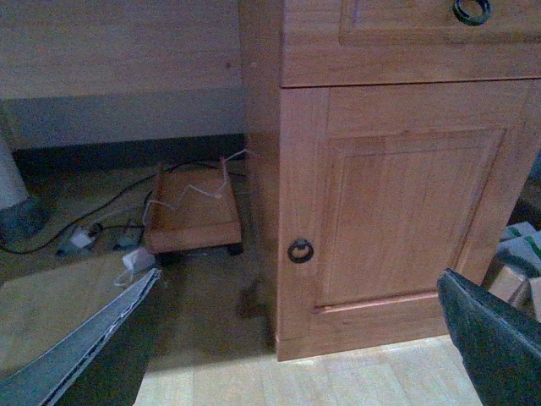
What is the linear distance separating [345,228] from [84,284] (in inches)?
27.83

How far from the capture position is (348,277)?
1.799ft

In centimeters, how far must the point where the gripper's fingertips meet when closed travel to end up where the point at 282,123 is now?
31.5

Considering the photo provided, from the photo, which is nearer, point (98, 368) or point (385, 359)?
point (98, 368)

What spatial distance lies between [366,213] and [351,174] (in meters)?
0.074

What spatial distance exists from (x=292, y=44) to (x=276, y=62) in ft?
0.091

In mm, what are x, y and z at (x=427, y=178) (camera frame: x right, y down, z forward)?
(222, -41, 476)

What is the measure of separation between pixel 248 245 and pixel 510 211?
2.057 feet

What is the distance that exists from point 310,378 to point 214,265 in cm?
38.9

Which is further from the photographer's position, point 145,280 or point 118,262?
point 118,262

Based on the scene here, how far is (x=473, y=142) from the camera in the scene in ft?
1.509

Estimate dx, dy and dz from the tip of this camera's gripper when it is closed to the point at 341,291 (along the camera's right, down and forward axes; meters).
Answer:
(0.110, 0.119, 0.464)

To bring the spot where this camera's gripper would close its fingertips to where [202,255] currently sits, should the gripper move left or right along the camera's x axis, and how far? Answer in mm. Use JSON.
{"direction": "left", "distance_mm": 196}

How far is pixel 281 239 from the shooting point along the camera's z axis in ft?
1.575

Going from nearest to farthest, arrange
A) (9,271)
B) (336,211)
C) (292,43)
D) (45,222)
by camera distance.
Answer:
(292,43), (336,211), (9,271), (45,222)

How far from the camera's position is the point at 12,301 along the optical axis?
31.68 inches

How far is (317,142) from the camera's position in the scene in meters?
0.412

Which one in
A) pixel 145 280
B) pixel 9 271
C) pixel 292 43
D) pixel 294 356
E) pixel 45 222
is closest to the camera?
pixel 145 280

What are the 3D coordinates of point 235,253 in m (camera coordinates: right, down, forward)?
(-0.098, 0.129, 0.942)

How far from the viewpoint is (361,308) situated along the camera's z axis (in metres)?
0.598

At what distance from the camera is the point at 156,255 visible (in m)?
0.897

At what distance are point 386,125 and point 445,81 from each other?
0.280ft

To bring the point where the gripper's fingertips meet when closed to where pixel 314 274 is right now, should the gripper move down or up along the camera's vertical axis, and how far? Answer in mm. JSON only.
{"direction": "down", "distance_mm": 84}

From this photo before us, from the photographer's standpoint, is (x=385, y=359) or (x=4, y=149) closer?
(x=385, y=359)

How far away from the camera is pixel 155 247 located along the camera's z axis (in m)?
0.840

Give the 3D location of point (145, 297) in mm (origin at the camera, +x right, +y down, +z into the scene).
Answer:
(-33, 24, 87)

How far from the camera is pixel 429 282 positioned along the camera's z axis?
1.967 feet
